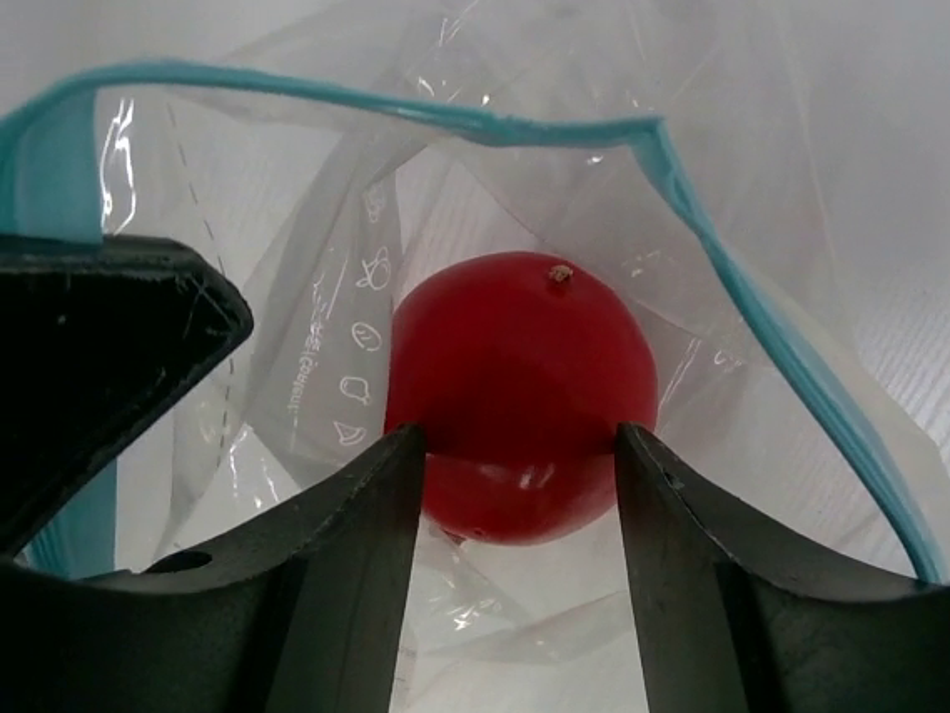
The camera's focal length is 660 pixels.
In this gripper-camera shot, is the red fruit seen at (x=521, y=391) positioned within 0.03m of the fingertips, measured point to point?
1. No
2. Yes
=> 2
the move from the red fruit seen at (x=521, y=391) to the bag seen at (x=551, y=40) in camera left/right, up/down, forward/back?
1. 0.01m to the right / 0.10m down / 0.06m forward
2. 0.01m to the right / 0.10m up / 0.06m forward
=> 2
